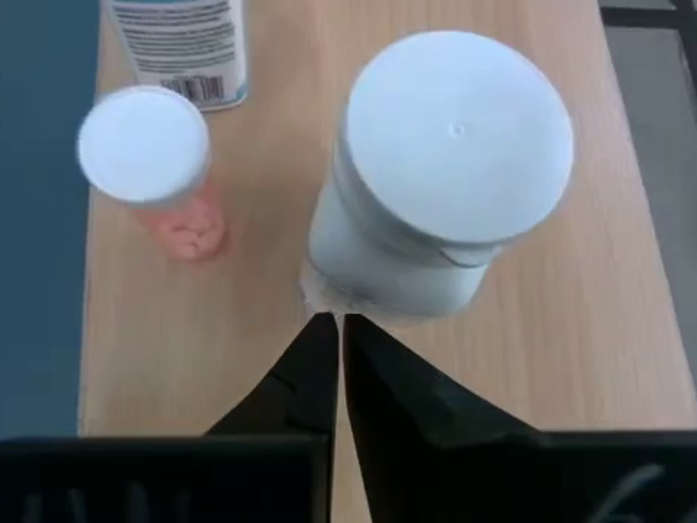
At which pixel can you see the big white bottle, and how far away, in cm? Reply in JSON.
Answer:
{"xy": [445, 172], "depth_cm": 7.7}

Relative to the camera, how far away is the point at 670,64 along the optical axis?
1.471 meters

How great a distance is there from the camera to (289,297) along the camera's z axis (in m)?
0.152

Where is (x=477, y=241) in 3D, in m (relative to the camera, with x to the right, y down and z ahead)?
(0.020, -0.003, 0.076)

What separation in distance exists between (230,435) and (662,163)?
160.7 cm

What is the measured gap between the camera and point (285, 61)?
0.172 meters

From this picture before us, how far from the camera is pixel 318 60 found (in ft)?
0.573

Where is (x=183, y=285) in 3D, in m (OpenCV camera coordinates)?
(-0.053, 0.008, 0.147)

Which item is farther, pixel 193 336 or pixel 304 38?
pixel 304 38

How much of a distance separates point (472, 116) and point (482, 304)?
0.093 m

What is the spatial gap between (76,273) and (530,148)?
11.19 inches

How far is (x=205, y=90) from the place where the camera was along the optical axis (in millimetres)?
150

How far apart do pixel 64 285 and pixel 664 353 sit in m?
0.301

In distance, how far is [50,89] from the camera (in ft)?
1.009

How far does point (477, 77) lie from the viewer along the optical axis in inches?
3.18

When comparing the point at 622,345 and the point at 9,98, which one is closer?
the point at 622,345

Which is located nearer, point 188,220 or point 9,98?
point 188,220

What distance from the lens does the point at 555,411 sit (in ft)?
0.512
